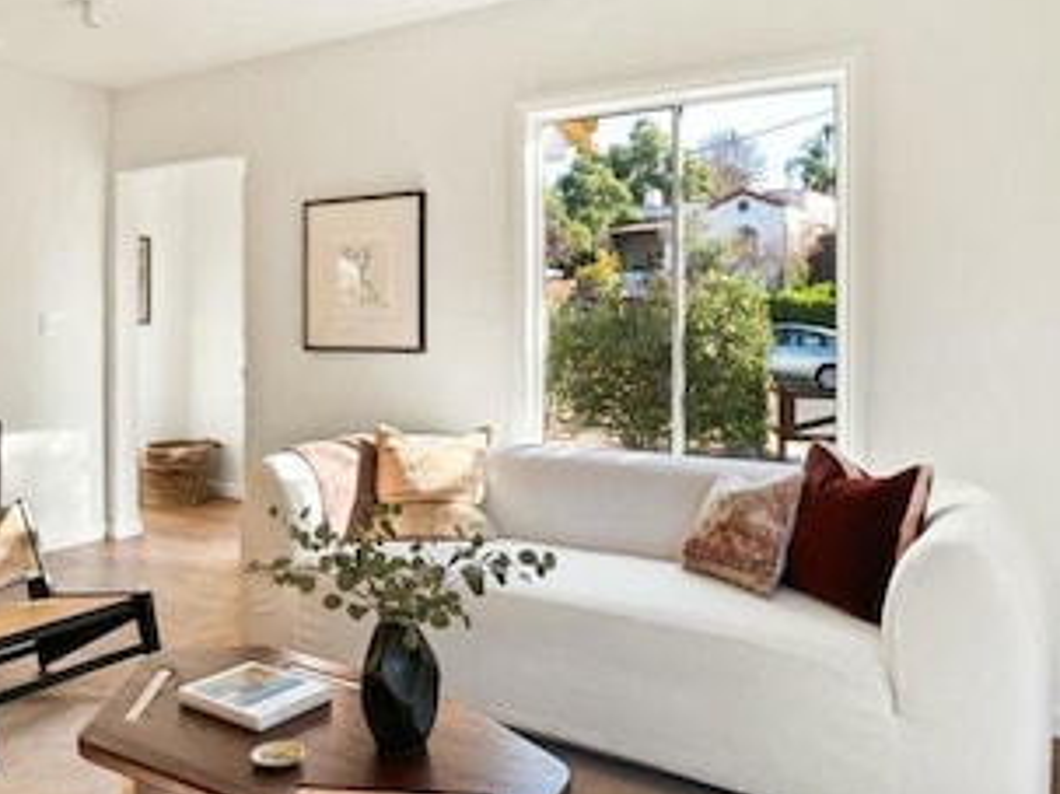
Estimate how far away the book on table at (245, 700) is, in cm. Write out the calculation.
Opposite edges: (181, 685), (325, 707)
Physical span ≈ 32.7 cm
Apparent span = √((325 − 181)² + (707 − 685)²) = 146 px
Focal length ≈ 1050 px
Distance = focal length × physical span ÷ apparent span = 1050 × 32.7 ÷ 146 = 235.2 cm
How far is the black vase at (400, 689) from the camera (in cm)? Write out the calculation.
Opposite edges: (399, 619), (399, 759)
Physical span ≈ 28.3 cm
Apparent span = 759 − 619 = 140 px
Distance = focal length × physical span ÷ apparent span = 1050 × 28.3 ÷ 140 = 212.2 cm
